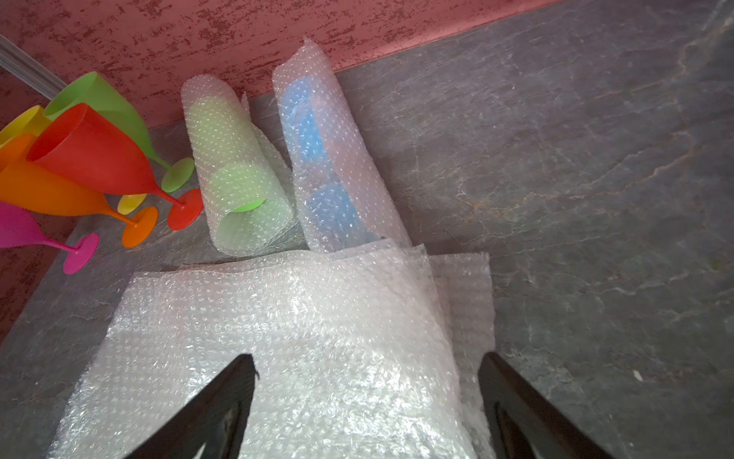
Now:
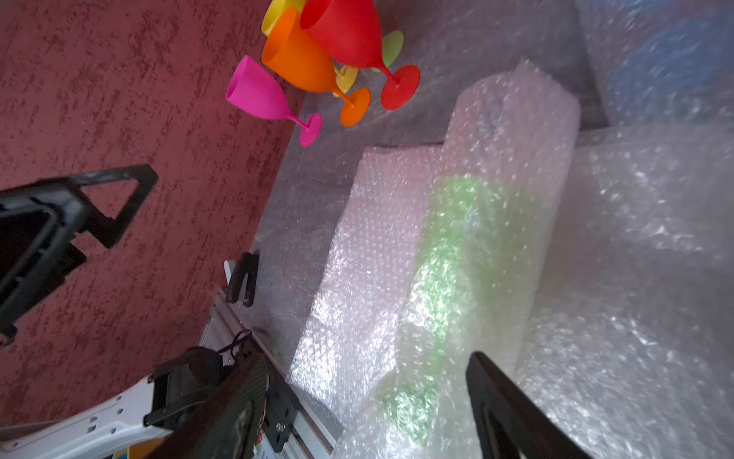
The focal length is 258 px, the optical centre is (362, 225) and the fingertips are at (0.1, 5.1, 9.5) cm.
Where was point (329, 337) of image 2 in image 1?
out of view
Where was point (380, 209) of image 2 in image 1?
[147, 341]
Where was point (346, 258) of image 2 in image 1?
[88, 423]
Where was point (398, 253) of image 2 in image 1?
[158, 393]
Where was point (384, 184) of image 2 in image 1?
[154, 312]
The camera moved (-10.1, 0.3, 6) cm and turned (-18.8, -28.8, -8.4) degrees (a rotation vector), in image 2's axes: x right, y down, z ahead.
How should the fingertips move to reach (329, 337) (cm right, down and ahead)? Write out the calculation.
In image 1: out of view, so can't triangulate
Estimated depth ≈ 32.0 cm
Right of the camera ≈ -4.1 cm
Down from the camera ≈ 13.0 cm
From the fingertips = (right, down, depth) − fingertips = (-4.1, 13.0, 32.0) − (0.1, 5.1, 9.5) = (-4.2, 7.9, 22.5) cm
Would closing now pinch that exact spot? no
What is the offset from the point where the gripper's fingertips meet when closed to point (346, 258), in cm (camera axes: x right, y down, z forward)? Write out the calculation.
In image 1: (88, 423)
Lens distortion: small
Corrected for the turn = (88, 423) rotated by (18.8, 28.8, 8.4) degrees = (284, 261)
Disparity in x = 284 − 346 = -62 px
Pixels from centre = 284 − 362 = -78 px
Depth = (focal length × move right − pixels from centre × move ahead) / disparity = (258 × (-10.1) − (-78) × 6) / (-62) = (-2605.8 − (-468)) / (-62) = -2137.8 / (-62) = 34.5 cm
Right of the camera ≈ -2.2 cm
Down from the camera ≈ 4.2 cm
From the fingertips = (right, down, depth) − fingertips = (-2.2, 4.2, 34.5) − (0.1, 5.1, 9.5) = (-2.3, -0.9, 25.0) cm
Would closing now pinch that exact spot? no
